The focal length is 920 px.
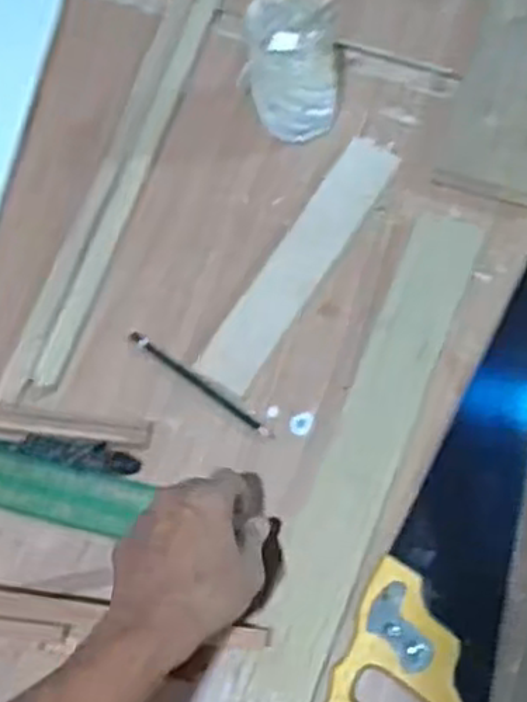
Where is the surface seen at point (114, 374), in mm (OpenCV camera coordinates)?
(-112, 19, 711)

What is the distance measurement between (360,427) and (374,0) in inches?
14.83

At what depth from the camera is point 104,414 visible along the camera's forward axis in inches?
27.47

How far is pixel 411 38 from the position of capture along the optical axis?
80.1cm

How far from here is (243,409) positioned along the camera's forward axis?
2.260 ft

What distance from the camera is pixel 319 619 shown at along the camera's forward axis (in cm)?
62.2

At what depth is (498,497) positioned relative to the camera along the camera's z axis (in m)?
0.65

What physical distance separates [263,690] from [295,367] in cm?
24.1

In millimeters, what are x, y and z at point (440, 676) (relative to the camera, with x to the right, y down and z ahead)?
(119, 219, 595)

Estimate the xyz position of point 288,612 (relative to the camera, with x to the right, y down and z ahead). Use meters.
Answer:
(0.017, 0.182, 0.626)

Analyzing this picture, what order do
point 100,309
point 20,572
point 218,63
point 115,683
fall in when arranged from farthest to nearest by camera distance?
1. point 218,63
2. point 100,309
3. point 20,572
4. point 115,683

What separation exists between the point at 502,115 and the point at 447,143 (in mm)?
47

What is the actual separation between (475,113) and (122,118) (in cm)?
28.5

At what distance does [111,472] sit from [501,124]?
40.4 centimetres

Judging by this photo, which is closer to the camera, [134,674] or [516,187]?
[134,674]

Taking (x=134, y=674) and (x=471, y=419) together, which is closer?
(x=134, y=674)

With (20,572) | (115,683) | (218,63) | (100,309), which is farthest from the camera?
(218,63)

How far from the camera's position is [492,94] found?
0.75m

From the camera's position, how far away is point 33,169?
0.77 m

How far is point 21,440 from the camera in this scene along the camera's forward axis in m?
0.69

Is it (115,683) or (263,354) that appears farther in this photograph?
(263,354)

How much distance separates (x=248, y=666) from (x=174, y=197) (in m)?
0.37

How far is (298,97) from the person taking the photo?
0.74 meters
